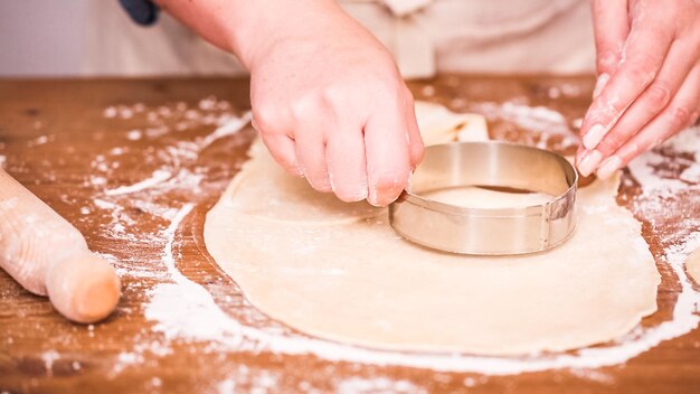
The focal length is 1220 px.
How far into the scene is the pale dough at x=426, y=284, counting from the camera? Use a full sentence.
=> From where the picture was taken, the pale dough at x=426, y=284 is about 64.4cm away.
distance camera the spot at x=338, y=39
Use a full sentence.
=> The camera sees the spot at x=338, y=39 at a depth of 68.7cm.
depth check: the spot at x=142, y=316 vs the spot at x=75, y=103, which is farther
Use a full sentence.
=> Between the spot at x=142, y=316 and the spot at x=75, y=103, the one lying at greater depth is the spot at x=75, y=103.
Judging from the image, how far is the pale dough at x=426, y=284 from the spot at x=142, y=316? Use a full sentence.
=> Between the pale dough at x=426, y=284 and the spot at x=142, y=316, the distance is 14.9cm.
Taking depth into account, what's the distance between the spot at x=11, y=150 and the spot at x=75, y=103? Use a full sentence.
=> Going straight from the spot at x=11, y=150 to the spot at x=75, y=103 covers 9.8cm.
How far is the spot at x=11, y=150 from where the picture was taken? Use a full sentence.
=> The camera sees the spot at x=11, y=150 at a depth of 82.5cm.
